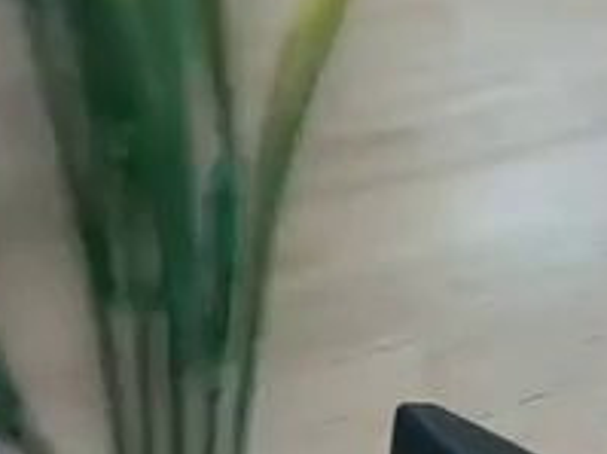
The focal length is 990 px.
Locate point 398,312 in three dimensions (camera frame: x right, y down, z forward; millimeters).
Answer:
(12, 12, 140)

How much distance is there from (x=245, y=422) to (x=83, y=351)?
2.5cm

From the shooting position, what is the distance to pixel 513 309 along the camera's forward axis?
14.4 cm

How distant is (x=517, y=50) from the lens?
5.49 inches

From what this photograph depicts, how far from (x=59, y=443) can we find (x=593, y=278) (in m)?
0.077

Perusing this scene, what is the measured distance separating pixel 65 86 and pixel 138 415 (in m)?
0.045

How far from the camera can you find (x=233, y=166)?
0.131 meters

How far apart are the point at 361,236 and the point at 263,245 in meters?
0.013

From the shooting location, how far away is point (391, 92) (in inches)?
5.34

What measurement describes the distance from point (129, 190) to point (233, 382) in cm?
3.0

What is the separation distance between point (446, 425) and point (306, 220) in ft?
0.135

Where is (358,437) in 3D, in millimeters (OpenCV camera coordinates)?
(7, 30, 141)

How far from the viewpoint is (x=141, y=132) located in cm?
12.7

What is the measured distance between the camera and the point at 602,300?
0.483 ft

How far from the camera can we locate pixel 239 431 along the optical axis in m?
0.136

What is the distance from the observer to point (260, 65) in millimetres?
131

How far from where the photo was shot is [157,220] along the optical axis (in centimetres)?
12.9

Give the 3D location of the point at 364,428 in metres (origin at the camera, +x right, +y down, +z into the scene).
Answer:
(0.008, 0.028, 0.141)
